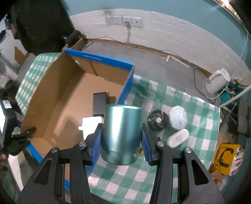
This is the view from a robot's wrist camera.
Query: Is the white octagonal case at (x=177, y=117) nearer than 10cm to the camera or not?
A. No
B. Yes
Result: A
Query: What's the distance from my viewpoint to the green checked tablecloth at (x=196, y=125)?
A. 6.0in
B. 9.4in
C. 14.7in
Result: B
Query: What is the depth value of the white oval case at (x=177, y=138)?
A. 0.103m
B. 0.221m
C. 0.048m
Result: B
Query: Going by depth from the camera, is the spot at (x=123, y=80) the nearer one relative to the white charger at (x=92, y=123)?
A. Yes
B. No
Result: B
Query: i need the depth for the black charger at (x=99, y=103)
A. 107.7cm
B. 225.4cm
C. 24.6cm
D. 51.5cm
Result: C
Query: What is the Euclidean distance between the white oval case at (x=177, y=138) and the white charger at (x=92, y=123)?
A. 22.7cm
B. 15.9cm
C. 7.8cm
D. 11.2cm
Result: A
